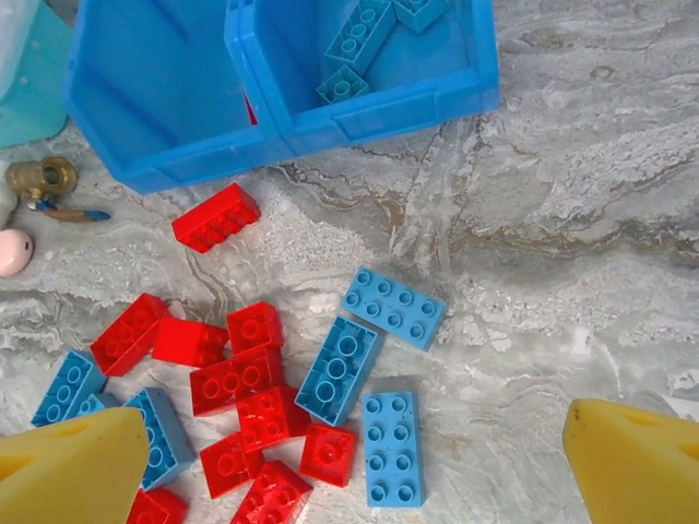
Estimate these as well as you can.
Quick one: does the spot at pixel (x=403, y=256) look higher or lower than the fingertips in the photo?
higher
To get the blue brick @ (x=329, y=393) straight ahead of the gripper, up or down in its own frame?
down
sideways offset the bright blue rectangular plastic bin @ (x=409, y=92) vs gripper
right: 3.8 cm
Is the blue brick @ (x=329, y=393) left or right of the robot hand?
left
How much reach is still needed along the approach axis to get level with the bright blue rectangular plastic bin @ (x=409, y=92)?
roughly 23.5 cm
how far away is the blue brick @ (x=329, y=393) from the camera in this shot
roughly 28.1 cm
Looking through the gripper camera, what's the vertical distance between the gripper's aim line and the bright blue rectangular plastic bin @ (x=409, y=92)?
up: 5.4 cm
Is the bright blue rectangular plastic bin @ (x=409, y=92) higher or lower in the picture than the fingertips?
higher
